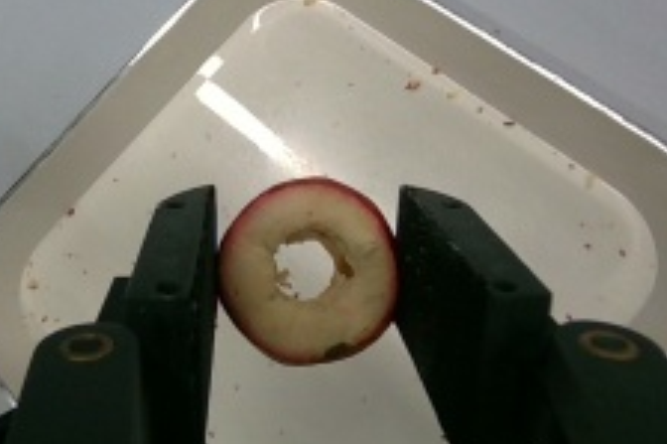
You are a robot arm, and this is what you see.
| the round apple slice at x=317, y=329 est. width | 2.2 centimetres |
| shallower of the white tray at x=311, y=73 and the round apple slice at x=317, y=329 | the round apple slice |
